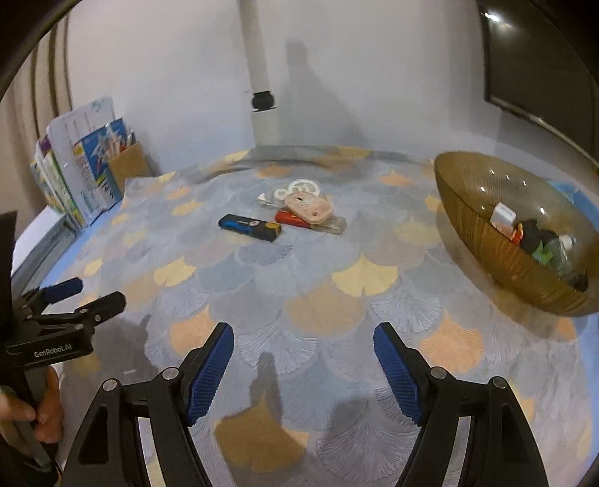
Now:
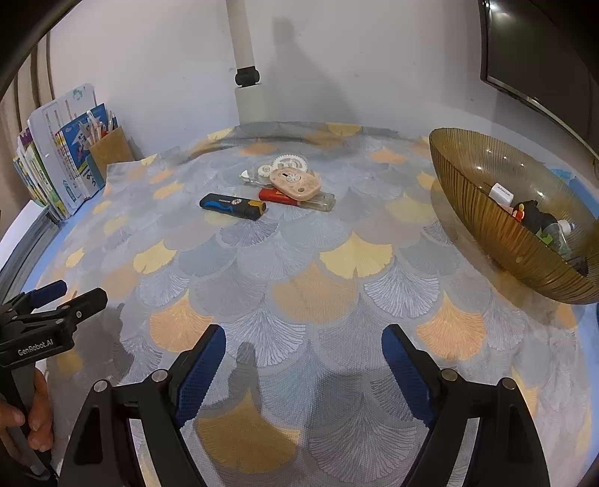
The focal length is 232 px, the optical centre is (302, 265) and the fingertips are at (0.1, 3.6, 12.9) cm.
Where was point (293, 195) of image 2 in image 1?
[307, 219]
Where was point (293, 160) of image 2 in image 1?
[307, 184]
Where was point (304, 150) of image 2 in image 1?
[317, 173]
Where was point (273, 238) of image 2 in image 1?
[288, 258]
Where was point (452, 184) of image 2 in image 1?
[453, 207]
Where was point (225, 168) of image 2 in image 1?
[242, 189]
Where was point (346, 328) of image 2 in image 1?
[354, 341]
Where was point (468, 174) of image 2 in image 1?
[469, 196]
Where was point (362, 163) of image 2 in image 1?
[372, 187]
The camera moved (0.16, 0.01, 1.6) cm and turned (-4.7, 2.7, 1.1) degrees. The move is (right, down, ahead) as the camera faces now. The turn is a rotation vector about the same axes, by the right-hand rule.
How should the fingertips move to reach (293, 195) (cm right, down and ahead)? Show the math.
In image 1: (307, 219)
Lens distortion: small
Corrected for the turn = (307, 219) rotated by (4.7, -2.7, -1.1) degrees = (295, 199)
Disparity in y = 199 - 195 = 4 px, too small to triangulate
Depth: about 21.3 cm
Right of the camera: about -0.8 cm
Down from the camera: about -6.6 cm
From the fingertips = (right, down, depth) - fingertips = (-0.8, -6.6, 21.3) - (0.1, 3.6, 12.9) = (-0.9, -10.2, 8.4) cm
Would the fingertips close on that exact spot? no
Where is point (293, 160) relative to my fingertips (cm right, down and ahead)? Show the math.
In image 1: (307, 184)
Lens distortion: small
Corrected for the turn = (307, 184) rotated by (4.7, -2.7, -1.1) degrees = (294, 162)
Disparity in y = 162 - 160 = 2 px, too small to triangulate
Depth: about 25.1 cm
Right of the camera: about -1.0 cm
Down from the camera: about -12.3 cm
From the fingertips = (right, down, depth) - fingertips = (-1.0, -12.3, 25.1) - (0.1, 3.6, 12.9) = (-1.1, -15.9, 12.2) cm
Would the fingertips close on that exact spot? no
